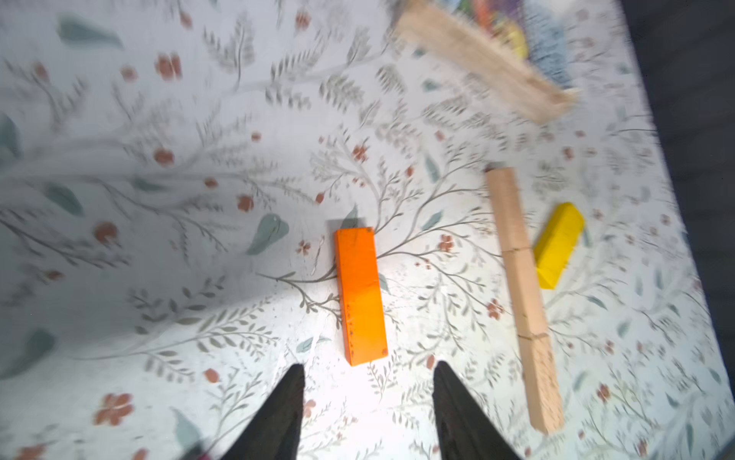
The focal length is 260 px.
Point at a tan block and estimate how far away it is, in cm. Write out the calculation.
Position in the image: (537, 357)
Endpoints: (525, 386), (557, 381)
Span in pixels = √((557 - 525)² + (386 - 381)²) = 32 px
Real span ≈ 2.9 cm
Distance from the camera = focal length × real span / span in pixels = 260 × 2.9 / 32 = 23.6 cm
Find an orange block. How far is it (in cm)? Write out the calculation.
Position in the image: (363, 321)
Endpoints: (340, 298), (380, 293)
Span in pixels = √((380 - 340)² + (298 - 293)²) = 40 px
Real span ≈ 2.9 cm
Distance from the camera = focal length × real span / span in pixels = 260 × 2.9 / 40 = 18.9 cm
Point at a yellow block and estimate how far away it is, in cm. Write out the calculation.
Position in the image: (552, 251)
Endpoints: (540, 237), (571, 253)
Span in pixels = √((571 - 540)² + (253 - 237)²) = 35 px
Real span ≈ 3.4 cm
Distance from the camera = focal length × real span / span in pixels = 260 × 3.4 / 35 = 25.3 cm
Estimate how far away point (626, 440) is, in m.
0.271
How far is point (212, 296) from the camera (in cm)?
16.5
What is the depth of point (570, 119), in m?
0.317
